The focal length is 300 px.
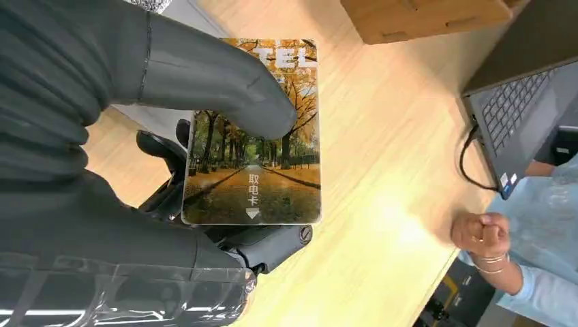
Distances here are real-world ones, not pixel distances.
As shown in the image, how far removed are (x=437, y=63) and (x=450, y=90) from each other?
0.158 ft

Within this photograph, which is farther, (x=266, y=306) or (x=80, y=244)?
(x=266, y=306)

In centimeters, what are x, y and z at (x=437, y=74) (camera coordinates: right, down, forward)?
(18.2, -11.3, 36.2)

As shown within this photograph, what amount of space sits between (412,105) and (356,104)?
0.288 ft

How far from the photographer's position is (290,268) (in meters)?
0.315

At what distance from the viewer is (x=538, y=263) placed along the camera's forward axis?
0.670 m

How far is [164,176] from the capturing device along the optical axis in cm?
22.5

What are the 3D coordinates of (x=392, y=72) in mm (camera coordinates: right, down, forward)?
(114, -104, 325)

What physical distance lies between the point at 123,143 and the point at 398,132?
288 millimetres

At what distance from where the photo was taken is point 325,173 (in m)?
0.312

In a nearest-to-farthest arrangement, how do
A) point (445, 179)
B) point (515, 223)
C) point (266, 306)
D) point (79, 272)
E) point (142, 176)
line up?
point (79, 272) → point (142, 176) → point (266, 306) → point (445, 179) → point (515, 223)

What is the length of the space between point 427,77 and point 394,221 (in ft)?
0.612

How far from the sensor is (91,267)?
0.072 m

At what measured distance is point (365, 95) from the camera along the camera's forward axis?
314 millimetres

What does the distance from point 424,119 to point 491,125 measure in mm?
139

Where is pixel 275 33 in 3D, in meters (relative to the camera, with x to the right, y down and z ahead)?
(-0.013, -0.116, 0.255)

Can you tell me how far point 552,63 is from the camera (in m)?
0.294

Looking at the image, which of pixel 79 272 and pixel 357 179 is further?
pixel 357 179

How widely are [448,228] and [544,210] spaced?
1.529 ft

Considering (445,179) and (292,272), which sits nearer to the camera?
(292,272)

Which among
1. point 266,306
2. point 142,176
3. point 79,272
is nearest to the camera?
point 79,272

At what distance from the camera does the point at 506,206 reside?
0.786 m

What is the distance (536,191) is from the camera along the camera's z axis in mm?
761
